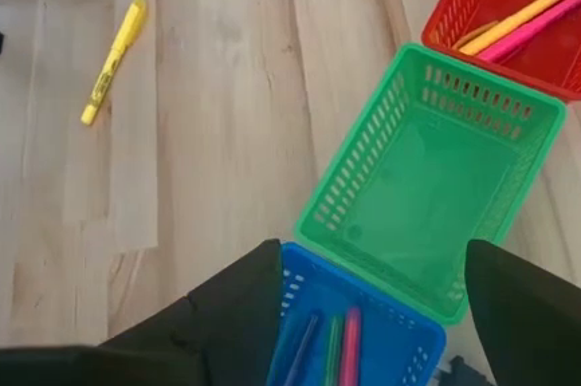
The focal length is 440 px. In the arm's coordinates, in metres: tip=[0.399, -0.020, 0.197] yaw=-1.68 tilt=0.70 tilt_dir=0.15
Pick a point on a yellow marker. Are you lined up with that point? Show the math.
Yellow marker: pixel (114, 59)
Where the gripper would land if lowered straight down: (409, 296)
Gap right in the image ≈ -0.268 m
Gap up in the image ≈ 0.223 m
Image right, in the arm's axes = (cos(yaw), sin(yaw)) = (cos(-1.68), sin(-1.68)) = (-0.109, -0.994)
Image up, in the arm's axes = (-sin(yaw), cos(yaw)) = (0.994, -0.109)
Move = gap right × image right + gap up × image up = -0.268 × (-0.109, -0.994) + 0.223 × (0.994, -0.109) = (0.251, 0.242) m
New position = tip + move = (0.399, -0.020) + (0.251, 0.242) = (0.650, 0.222) m
Length of the move = √(0.251² + 0.242²) = 0.349 m
Lined up (within 0.02 m)? 0.349 ≥ 0.02, so no
